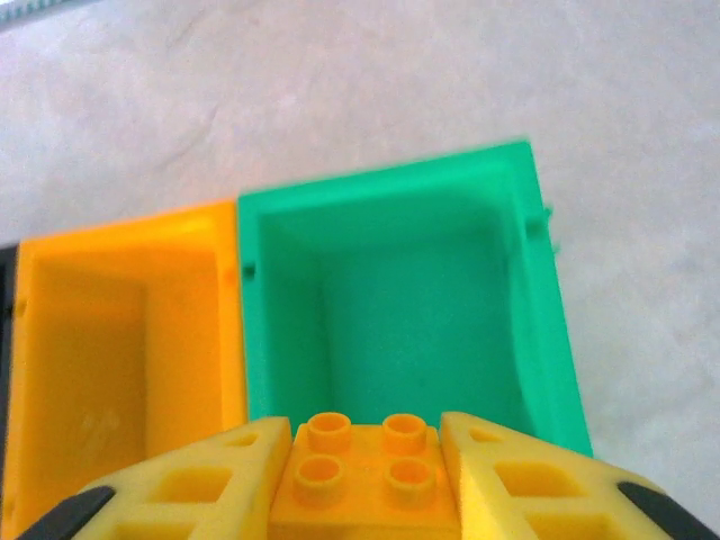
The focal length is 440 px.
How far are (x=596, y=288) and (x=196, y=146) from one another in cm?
25.7

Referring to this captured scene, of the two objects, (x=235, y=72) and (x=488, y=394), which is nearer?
(x=488, y=394)

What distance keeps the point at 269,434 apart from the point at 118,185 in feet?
0.947

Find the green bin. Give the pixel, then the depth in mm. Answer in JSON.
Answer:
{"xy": [394, 326], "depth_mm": 239}

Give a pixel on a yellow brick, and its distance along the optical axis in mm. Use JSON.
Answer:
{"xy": [366, 478], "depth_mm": 77}

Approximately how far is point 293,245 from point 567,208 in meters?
0.142

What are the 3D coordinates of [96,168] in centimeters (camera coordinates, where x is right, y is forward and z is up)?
(-18.7, 31.7, 7.5)

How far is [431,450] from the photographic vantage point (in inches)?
3.28

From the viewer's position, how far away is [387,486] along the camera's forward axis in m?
0.072

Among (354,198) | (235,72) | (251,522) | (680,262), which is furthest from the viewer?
(235,72)

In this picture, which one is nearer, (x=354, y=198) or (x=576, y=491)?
(x=576, y=491)

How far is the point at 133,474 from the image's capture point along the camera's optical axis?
6.7 centimetres

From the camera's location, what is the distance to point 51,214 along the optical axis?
0.321 meters

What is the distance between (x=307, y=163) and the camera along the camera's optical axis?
27.2 cm

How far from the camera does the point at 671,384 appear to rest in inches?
8.03

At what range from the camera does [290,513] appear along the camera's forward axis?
70mm

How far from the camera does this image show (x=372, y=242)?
0.238 meters

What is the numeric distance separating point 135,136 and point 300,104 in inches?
4.96

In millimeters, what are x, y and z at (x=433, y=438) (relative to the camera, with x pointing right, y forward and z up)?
(15, 86, -33)
